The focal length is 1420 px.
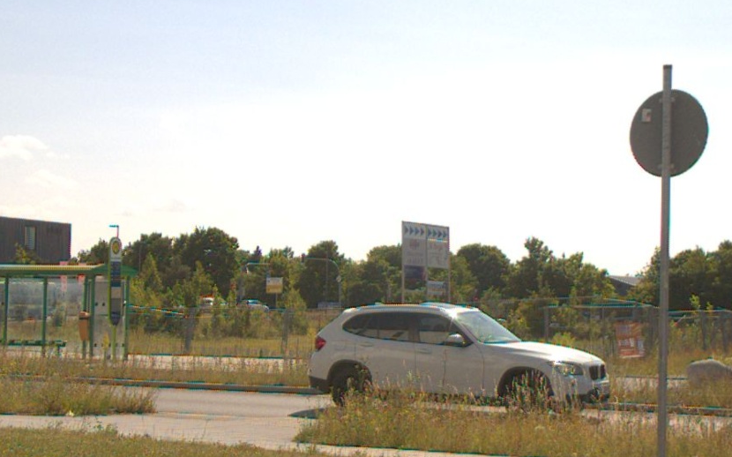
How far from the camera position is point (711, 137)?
10.2m

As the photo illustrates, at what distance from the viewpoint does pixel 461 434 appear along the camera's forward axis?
15.2 meters

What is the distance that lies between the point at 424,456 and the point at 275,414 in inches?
297

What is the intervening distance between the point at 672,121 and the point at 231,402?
1352 cm

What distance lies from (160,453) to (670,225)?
432 centimetres

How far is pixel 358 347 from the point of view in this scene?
21051 millimetres

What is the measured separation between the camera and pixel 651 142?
10.3 meters

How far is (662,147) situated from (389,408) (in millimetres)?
6671

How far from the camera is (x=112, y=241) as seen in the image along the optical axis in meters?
37.4

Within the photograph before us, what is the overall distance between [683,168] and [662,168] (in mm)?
146

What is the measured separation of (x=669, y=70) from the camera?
10218mm

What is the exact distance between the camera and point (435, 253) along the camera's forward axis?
110ft

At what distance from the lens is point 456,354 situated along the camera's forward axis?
20312mm

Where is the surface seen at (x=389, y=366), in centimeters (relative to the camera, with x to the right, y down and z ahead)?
(34, 192, 2074)

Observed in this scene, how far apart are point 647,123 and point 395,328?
11.3m

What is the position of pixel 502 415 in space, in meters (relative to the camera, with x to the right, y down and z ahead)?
(1.46, 1.92, 15.36)

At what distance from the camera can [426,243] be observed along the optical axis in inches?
1302

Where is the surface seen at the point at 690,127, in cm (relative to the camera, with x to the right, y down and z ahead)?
(228, -68, 1023)
